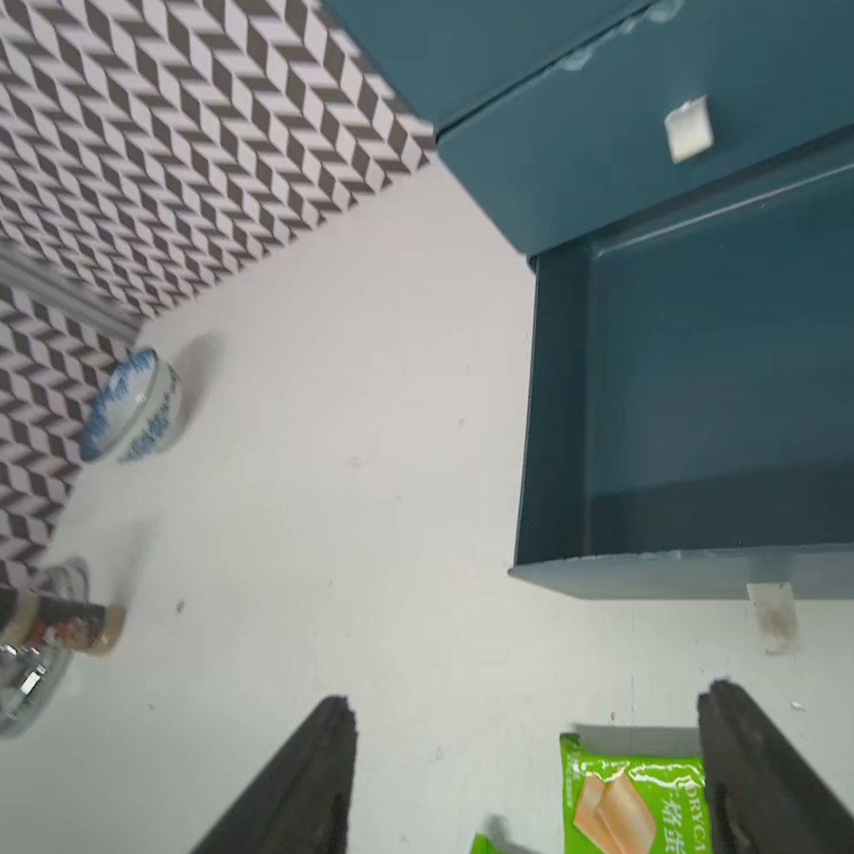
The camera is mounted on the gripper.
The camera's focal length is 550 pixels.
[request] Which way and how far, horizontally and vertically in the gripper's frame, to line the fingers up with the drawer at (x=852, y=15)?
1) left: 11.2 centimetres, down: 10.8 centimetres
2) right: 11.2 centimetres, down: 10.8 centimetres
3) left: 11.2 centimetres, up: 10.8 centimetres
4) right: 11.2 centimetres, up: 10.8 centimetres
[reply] 4)
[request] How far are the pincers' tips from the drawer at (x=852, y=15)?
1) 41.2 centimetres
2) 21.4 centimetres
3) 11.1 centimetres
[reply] 2)
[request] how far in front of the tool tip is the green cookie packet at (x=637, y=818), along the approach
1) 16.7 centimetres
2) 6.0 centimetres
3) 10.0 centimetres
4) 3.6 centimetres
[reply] 2)
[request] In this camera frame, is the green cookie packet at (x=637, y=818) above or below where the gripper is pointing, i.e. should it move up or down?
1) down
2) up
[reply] 1)
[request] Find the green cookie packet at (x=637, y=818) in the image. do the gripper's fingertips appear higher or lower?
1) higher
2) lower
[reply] 1)
